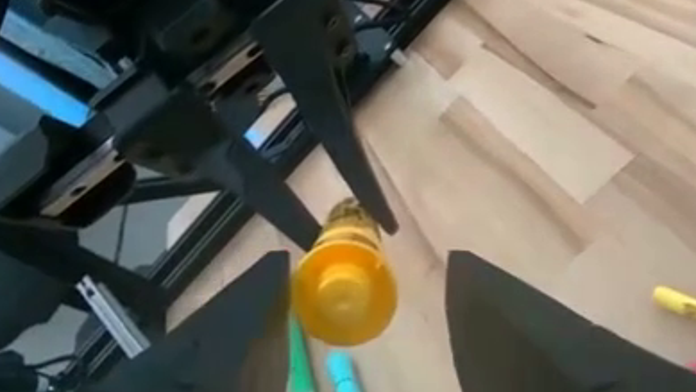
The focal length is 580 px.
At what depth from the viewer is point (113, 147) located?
0.595 feet

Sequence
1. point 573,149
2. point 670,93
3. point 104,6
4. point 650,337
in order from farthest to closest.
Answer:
point 573,149 → point 670,93 → point 650,337 → point 104,6

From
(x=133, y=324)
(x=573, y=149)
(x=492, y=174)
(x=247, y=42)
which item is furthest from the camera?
(x=133, y=324)

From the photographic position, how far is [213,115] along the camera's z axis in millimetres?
185

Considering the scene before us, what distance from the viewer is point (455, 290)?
10.3 cm

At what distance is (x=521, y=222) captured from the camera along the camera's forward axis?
1.253 feet

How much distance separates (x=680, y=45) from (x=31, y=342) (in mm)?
1523

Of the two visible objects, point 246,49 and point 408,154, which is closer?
point 246,49

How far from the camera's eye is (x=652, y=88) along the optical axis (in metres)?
0.36

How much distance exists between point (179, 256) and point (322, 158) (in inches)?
9.36

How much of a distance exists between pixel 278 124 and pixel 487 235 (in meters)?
0.36

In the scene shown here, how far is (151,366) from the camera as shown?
0.06 metres

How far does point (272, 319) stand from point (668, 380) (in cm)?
4.7

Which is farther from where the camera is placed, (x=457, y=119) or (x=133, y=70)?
(x=457, y=119)

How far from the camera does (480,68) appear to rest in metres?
0.50

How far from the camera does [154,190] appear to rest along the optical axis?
0.62m

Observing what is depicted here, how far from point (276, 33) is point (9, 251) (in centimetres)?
55.8

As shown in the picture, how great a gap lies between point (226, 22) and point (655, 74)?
292 millimetres

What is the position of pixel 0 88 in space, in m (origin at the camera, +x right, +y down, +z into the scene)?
(-3.079, -0.952, 4.940)

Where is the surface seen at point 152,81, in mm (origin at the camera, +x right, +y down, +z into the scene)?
(-63, -37, 184)

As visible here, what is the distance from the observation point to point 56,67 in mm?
4913

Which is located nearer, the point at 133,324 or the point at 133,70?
the point at 133,70

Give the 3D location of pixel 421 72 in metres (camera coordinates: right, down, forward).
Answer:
(0.070, -0.120, 0.563)
